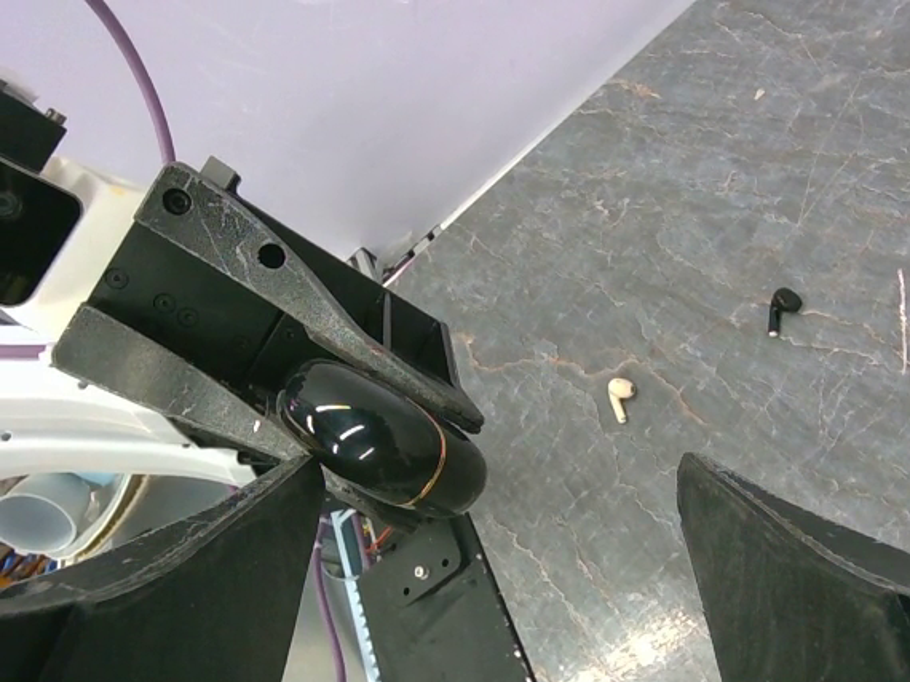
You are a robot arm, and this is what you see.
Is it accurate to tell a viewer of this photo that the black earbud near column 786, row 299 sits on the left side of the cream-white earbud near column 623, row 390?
no
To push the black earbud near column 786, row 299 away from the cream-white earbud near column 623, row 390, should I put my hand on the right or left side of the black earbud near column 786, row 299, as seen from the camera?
left
